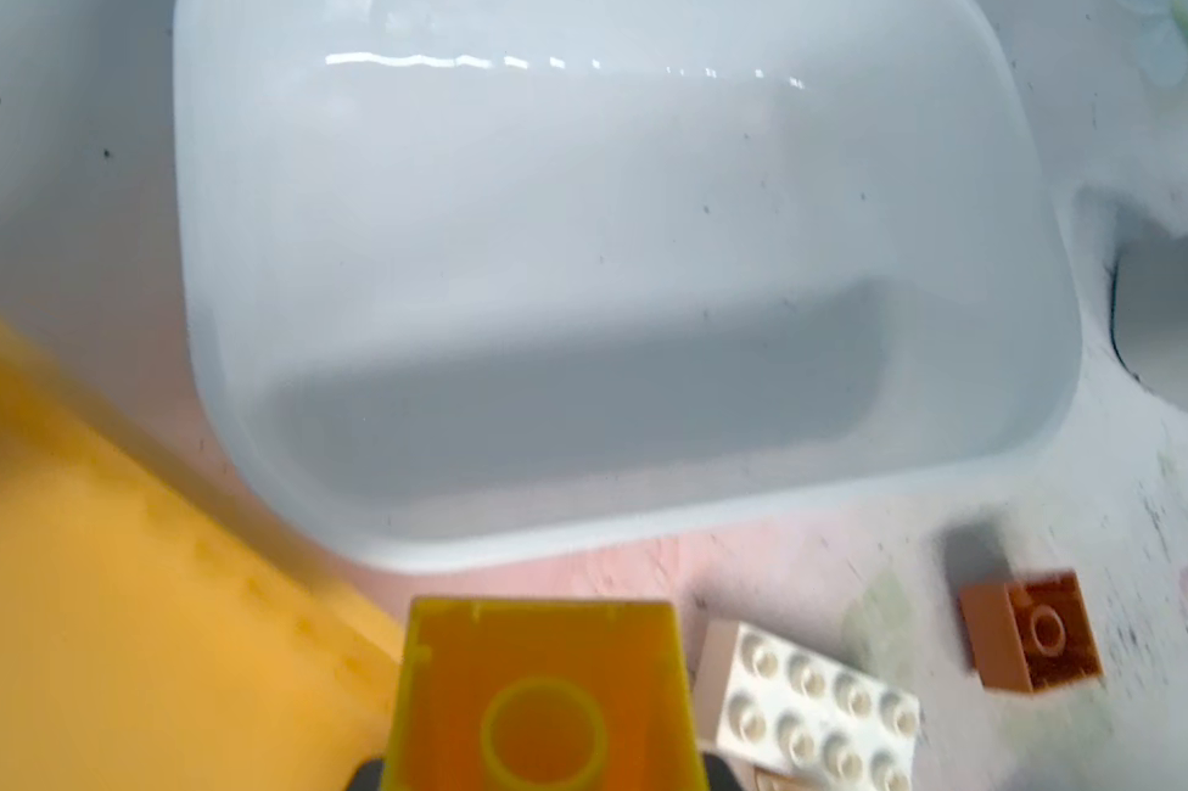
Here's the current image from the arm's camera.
**Quick one: tapping the brown lego seen at (1032,650) to move it farther from the white lego seen at (797,716). left or right side, as seen in the image?**
Left

**To hold on to the brown lego seen at (1032,650) with a single half-width crop, which side should I cut away, left or right?**
Left

**To tow the white lego seen at (797,716) closer to the centre of the photo, which side of it should the rope be tied to, left or right?**
Left

